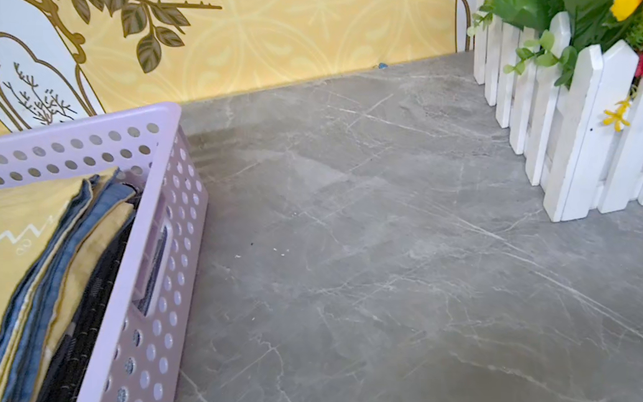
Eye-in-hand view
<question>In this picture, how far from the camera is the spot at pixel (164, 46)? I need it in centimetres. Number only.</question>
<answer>51.3</answer>
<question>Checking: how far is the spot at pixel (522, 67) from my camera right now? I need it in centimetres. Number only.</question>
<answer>27.2</answer>
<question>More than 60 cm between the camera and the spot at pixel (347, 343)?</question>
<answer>nope</answer>
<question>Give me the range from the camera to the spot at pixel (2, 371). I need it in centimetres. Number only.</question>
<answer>20.7</answer>
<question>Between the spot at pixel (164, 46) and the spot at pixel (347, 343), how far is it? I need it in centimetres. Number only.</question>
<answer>39.9</answer>
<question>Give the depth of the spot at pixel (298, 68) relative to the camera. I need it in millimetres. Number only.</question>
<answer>530</answer>
